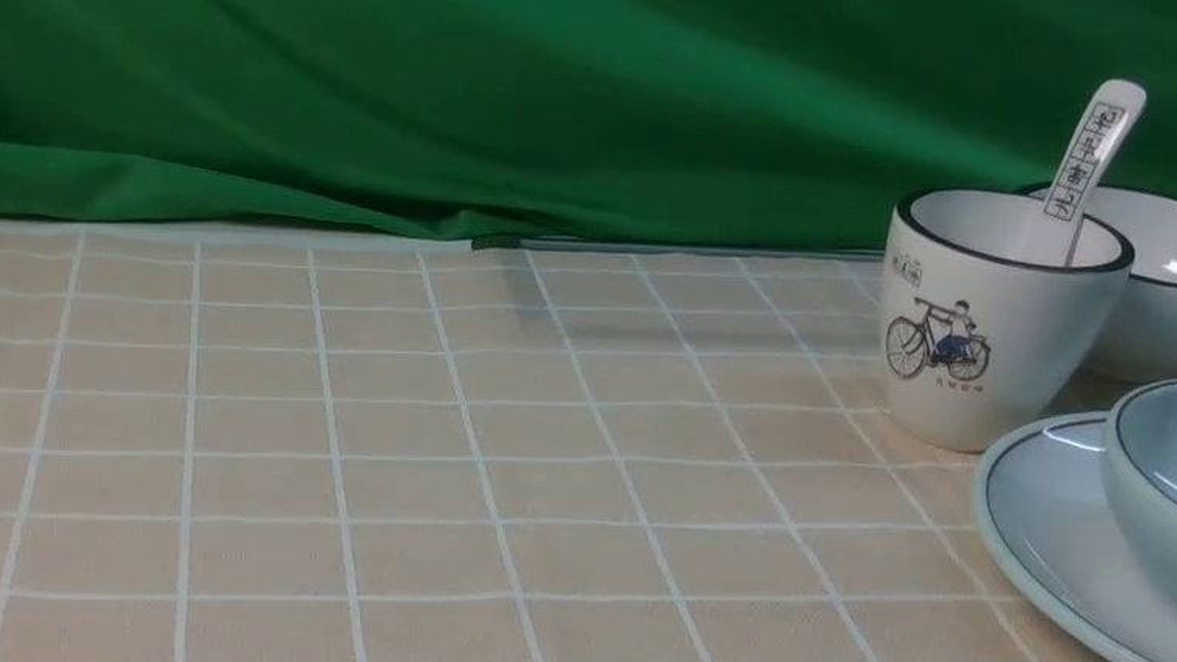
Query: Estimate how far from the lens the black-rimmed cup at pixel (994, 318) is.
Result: 45.3 centimeters
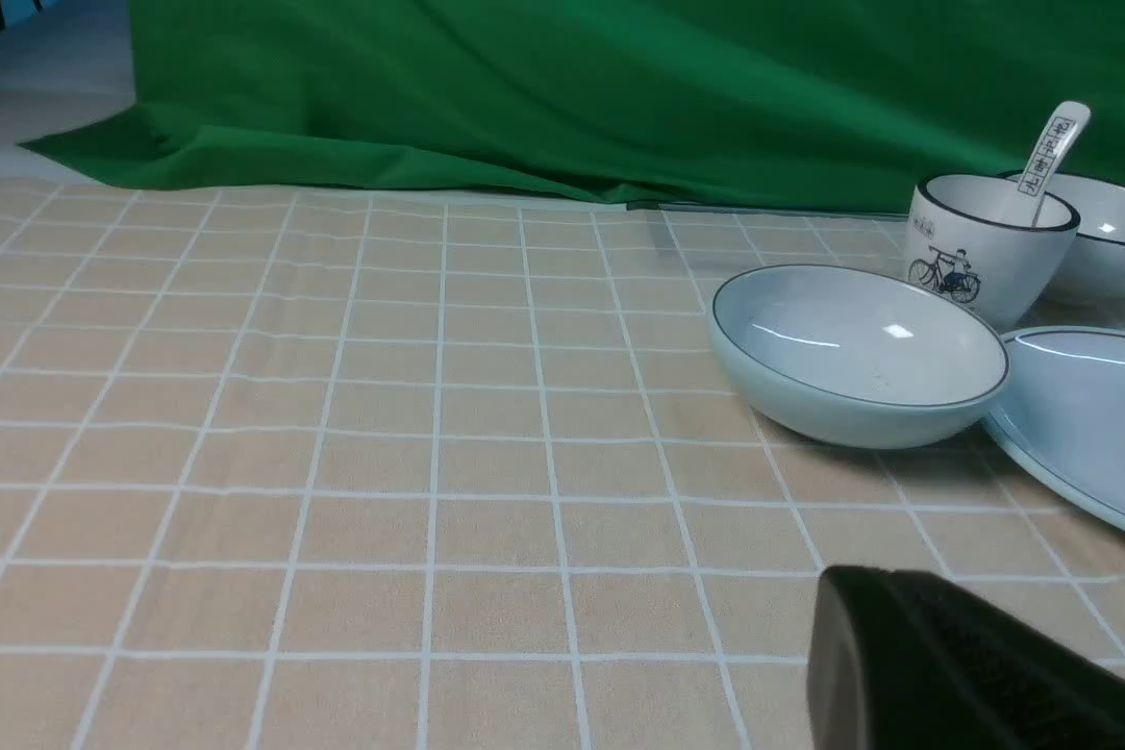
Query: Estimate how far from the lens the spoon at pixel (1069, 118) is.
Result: 47.0 centimeters
